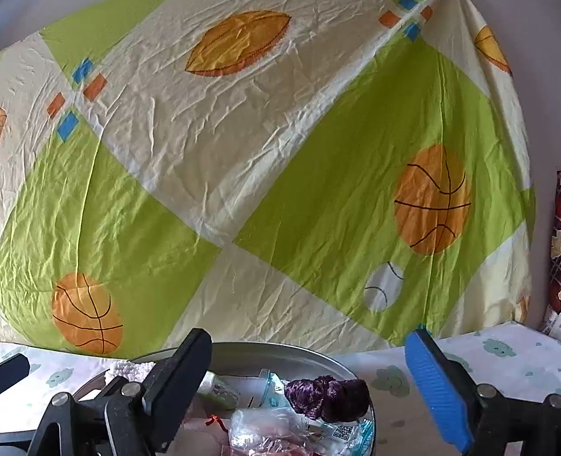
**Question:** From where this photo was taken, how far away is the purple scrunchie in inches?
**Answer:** 6.0

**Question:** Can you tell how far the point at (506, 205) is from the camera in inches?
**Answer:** 13.1

